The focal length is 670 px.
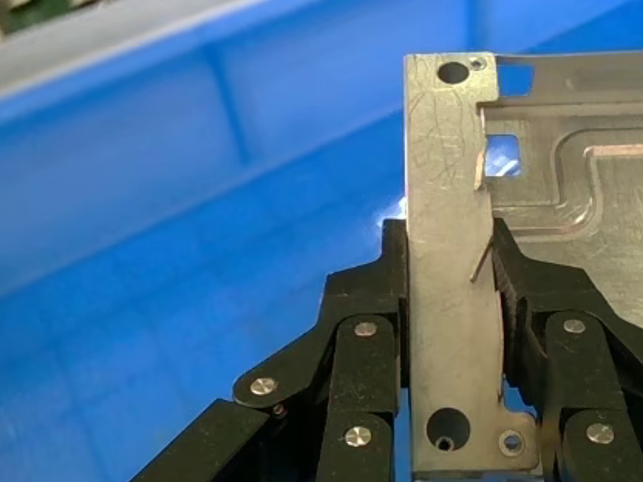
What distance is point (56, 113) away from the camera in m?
0.263

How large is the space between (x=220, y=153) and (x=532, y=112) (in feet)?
0.510

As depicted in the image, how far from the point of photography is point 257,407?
0.351 feet

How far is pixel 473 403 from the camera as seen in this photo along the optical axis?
14.3cm

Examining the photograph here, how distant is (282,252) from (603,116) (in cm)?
14.9

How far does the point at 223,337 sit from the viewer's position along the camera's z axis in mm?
271

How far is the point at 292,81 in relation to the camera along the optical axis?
300 millimetres

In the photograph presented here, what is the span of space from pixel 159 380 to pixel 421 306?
0.141 meters

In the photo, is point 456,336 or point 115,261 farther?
point 115,261

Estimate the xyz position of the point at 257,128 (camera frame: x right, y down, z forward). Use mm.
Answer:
(-28, -51, 309)

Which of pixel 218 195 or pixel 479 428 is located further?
pixel 218 195

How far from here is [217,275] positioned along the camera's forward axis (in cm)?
29.2

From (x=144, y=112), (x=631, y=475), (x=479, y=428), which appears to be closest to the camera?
(x=631, y=475)

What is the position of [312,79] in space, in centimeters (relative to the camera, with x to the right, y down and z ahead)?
(-0.3, -7.3, 30.4)

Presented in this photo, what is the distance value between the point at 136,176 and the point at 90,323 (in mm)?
64

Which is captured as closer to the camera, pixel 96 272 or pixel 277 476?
pixel 277 476

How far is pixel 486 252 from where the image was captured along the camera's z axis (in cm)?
16.0

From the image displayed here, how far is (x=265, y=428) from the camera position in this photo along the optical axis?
0.342 feet

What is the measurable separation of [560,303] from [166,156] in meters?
0.210

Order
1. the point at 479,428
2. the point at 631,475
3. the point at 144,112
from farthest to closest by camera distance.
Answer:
the point at 144,112
the point at 479,428
the point at 631,475

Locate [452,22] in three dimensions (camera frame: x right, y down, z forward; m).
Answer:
(0.063, -0.106, 0.317)

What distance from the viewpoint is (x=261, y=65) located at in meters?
0.288

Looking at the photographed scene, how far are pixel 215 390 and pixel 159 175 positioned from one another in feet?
0.328
